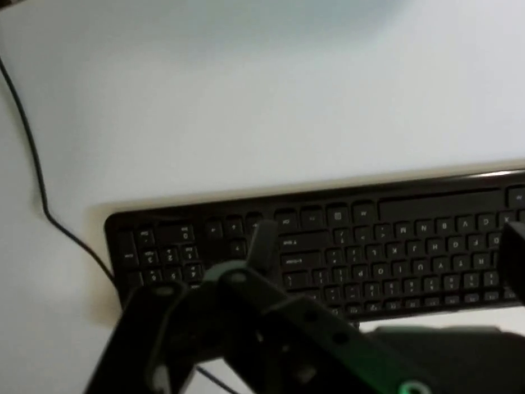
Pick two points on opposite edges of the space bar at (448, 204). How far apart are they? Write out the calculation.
Physical span ≈ 11.2 cm
Edge pixels: (380, 212), (503, 199)
Span in pixels = √((503 − 380)² + (212 − 199)²) = 124 px
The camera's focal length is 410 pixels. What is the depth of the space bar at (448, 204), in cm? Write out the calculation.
Depth = focal length × physical span / span in pixels = 410 × 11.2 / 124 = 37.0 cm
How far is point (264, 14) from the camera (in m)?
0.343
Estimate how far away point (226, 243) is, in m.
0.387
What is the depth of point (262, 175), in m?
0.385
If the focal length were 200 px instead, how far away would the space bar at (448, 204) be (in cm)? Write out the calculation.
Depth = focal length × physical span / span in pixels = 200 × 11.2 / 124 = 18.1 cm
